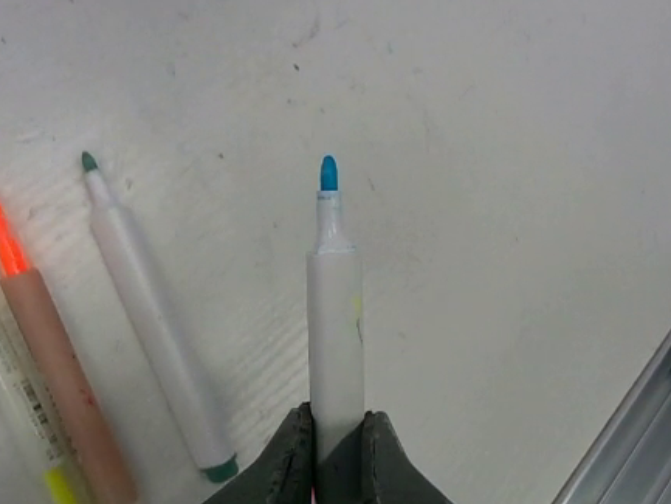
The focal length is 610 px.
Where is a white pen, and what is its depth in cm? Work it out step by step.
Location: (182, 376)
Opposite edges: (133, 326), (173, 308)
Span in the image = √((173 - 133)² + (326 - 308)²) = 44 px
True span ≈ 1.3 cm
Distance = focal length × true span / span in the image = 610 × 1.3 / 44 = 18.0 cm
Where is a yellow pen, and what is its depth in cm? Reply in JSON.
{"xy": [41, 442], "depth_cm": 17.2}
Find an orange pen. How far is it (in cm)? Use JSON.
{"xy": [24, 287], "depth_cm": 17.1}
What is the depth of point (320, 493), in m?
0.14
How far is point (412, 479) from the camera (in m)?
0.10
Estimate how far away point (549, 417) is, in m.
0.27
